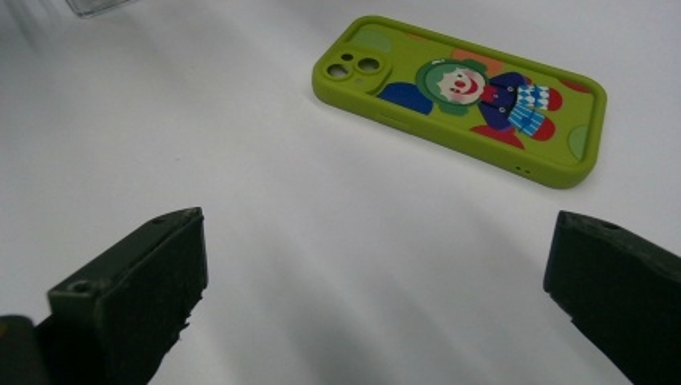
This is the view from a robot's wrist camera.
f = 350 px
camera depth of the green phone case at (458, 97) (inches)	7.3
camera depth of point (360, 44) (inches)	8.3
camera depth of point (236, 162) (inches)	7.0
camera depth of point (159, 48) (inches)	9.0
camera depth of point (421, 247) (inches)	6.0
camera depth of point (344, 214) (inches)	6.4
